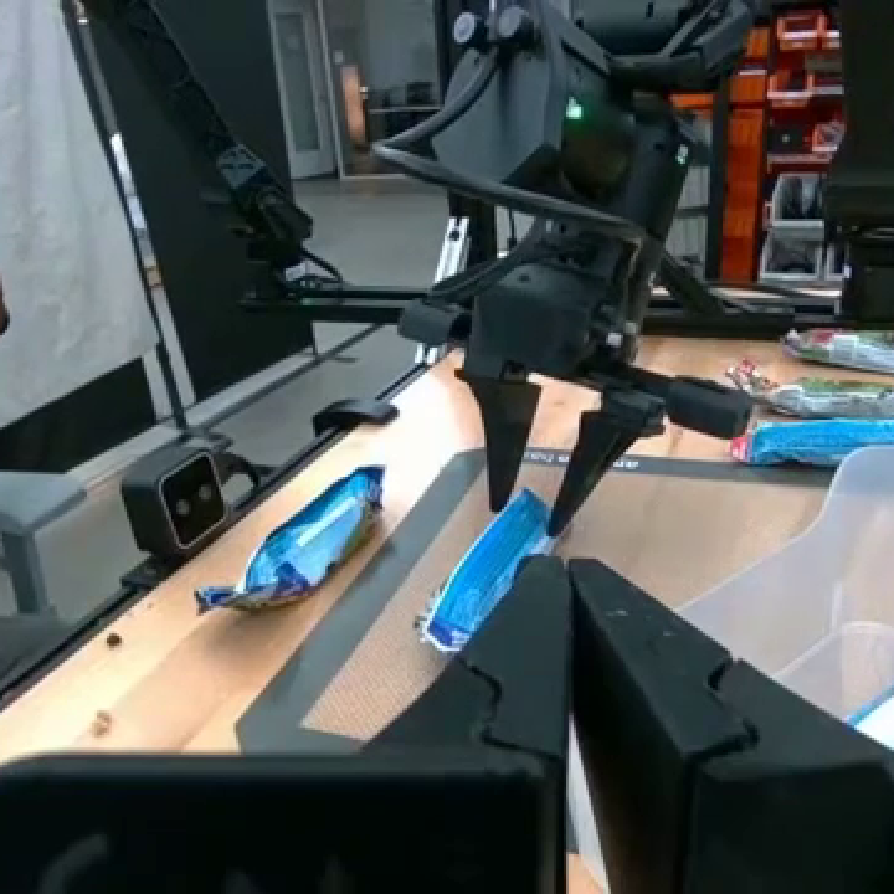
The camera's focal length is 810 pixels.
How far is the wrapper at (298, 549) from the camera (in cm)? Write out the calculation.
Actual size ≈ 3.5 cm
Edges: (281, 527), (322, 580)
Apparent size = √((322 - 281)² + (580 - 527)²) = 67 px
Depth = focal length × actual size / apparent size = 810 × 3.5 / 67 = 42.3 cm
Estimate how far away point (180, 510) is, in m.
0.42
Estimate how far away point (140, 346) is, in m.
2.68
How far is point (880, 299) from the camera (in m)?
0.67
